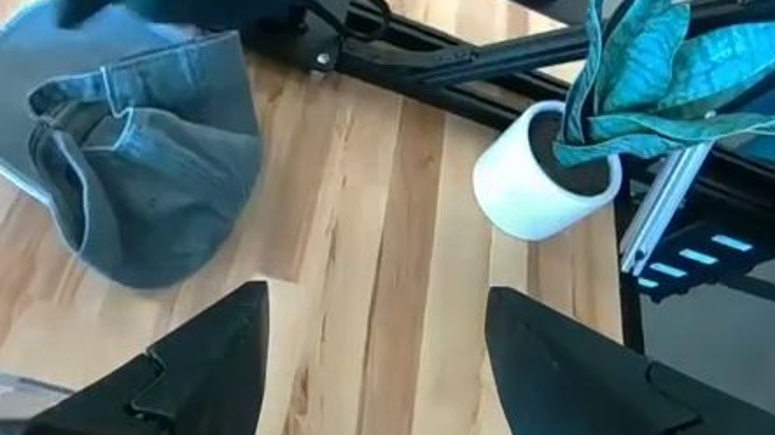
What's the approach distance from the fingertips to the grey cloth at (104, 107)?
Approx. 10.8 inches.
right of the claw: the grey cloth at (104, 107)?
No.
